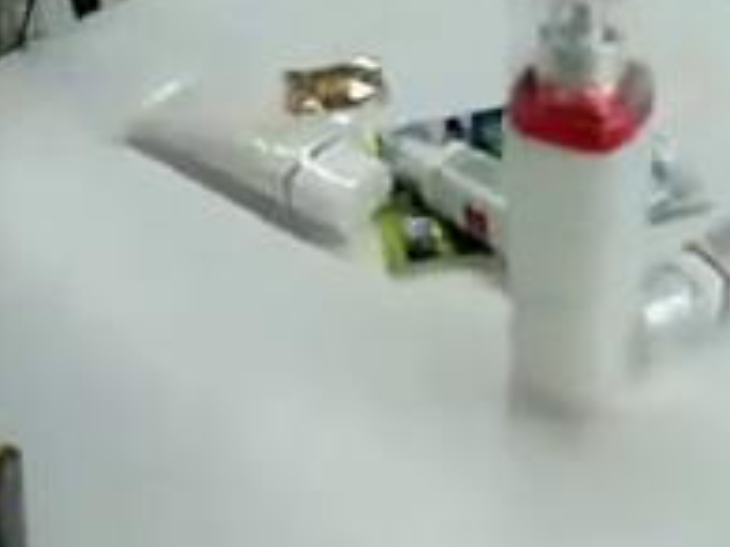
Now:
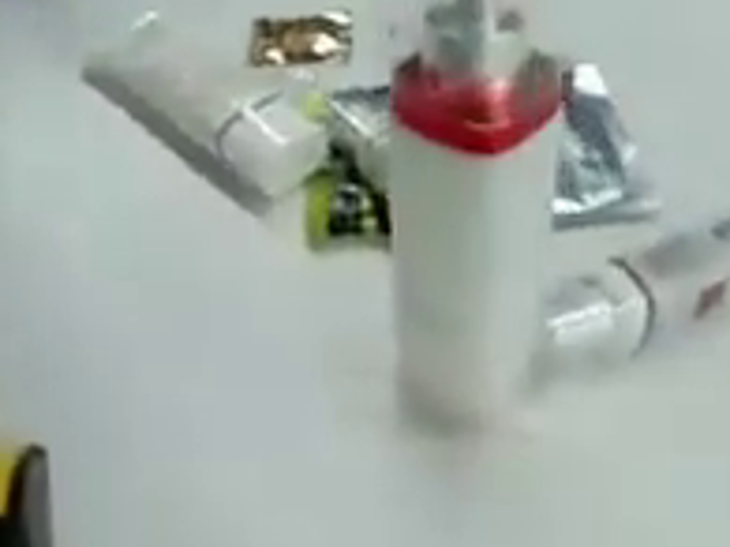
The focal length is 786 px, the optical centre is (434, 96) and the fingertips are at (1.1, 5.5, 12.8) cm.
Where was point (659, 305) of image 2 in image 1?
out of view
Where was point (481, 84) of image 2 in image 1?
[590, 91]
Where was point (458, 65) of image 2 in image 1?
[571, 75]
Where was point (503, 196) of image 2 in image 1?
[612, 191]
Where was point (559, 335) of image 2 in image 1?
[650, 320]
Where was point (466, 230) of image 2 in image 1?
[578, 227]
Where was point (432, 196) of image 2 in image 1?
[545, 200]
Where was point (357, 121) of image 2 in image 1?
[419, 155]
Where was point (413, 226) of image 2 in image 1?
[524, 231]
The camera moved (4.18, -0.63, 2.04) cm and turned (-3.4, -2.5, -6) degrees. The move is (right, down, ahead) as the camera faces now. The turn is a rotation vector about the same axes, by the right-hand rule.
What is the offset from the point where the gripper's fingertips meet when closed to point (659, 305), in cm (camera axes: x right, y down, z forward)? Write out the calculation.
Same point in image 1: out of view, so can't triangulate
Depth by eye ≈ 26.7 cm
Right of the camera ≈ 8.1 cm
Down from the camera ≈ 7.5 cm
From the fingertips = (right, down, depth) - fingertips = (8.1, 7.5, 26.7) - (1.1, 5.5, 12.8) = (7.0, 2.0, 13.9) cm
If I closed now, would that point be between the fingertips? no
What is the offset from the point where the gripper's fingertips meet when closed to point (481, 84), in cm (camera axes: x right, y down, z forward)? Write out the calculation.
Same point in image 1: (590, 91)
Lens distortion: small
Corrected for the turn = (590, 91) rotated by (3.4, 2.5, 6) degrees = (628, 62)
Shift in x = 628 - 481 = 147 px
Pixels from centre = 628 - 434 = 194 px
Depth = (focal length · move right - pixels from centre · move ahead) / shift = (786 · 4.18 - 194 · 2.04) / 147 = (3285.48 - 395.76) / 147 = 2889.72 / 147 = 19.7 cm
Right of the camera = (x - centre x) · depth / focal length = (481 - 434) · 19.7 / 786 = 1.2 cm
Down from the camera = (y - centre y) · depth / focal length = (84 - 96) · 19.7 / 786 = -0.3 cm
From the fingertips = (right, down, depth) - fingertips = (1.2, -0.3, 19.7) - (1.1, 5.5, 12.8) = (0.1, -5.8, 6.9) cm
If I closed now, would that point be between the fingertips? no
